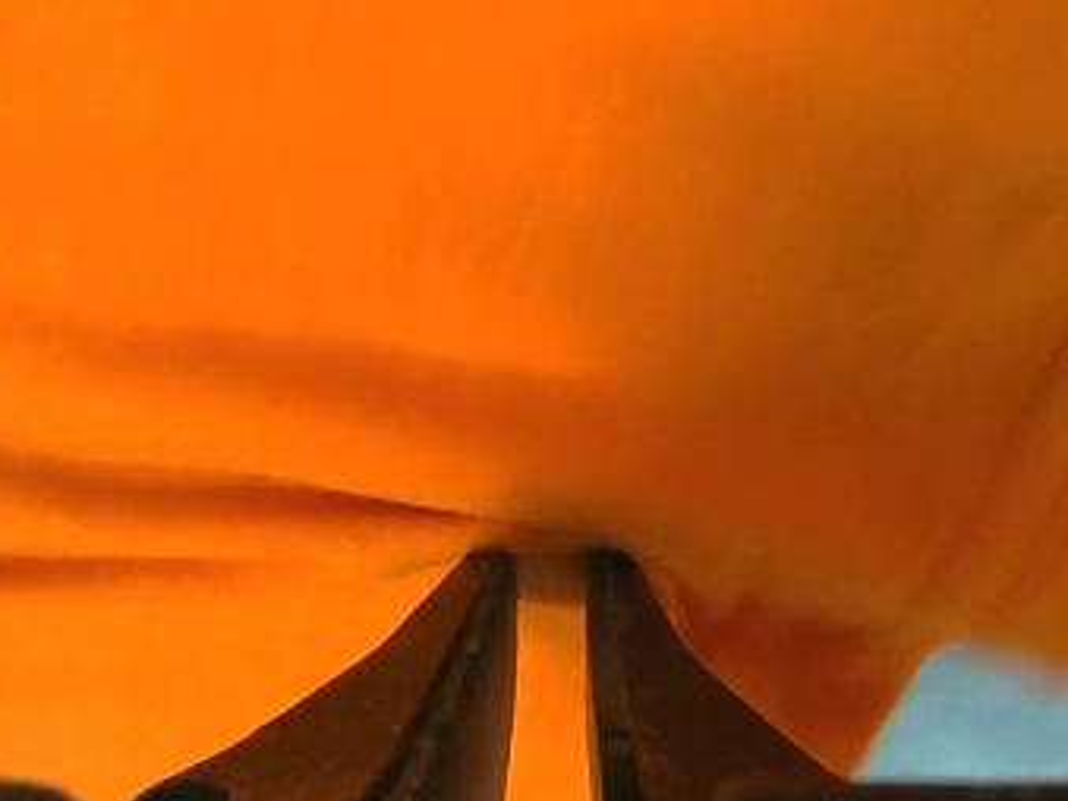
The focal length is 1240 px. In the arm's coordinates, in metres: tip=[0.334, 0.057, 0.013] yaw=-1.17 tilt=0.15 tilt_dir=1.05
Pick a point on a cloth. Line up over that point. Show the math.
Cloth: at (200, 152)
Where the gripper would land: (548, 570)
Error right in the picture ≈ -0.032 m
Error up in the picture ≈ 0.055 m
Picture right, in the arm's axes = (cos(yaw), sin(yaw)) = (cos(-1.17), sin(-1.17)) = (0.390, -0.921)
Picture up, in the arm's axes = (-sin(yaw), cos(yaw)) = (0.921, 0.390)
Move = error right × picture right + error up × picture up = -0.032 × (0.390, -0.921) + 0.055 × (0.921, 0.390) = (0.038, 0.051) m
Goal = tip + move = (0.334, 0.057) + (0.038, 0.051) = (0.372, 0.108) m
Length of the move = √(0.038² + 0.051²) = 0.064 m
Lined up already (within 0.02 m)? 0.064 ≥ 0.02, so no
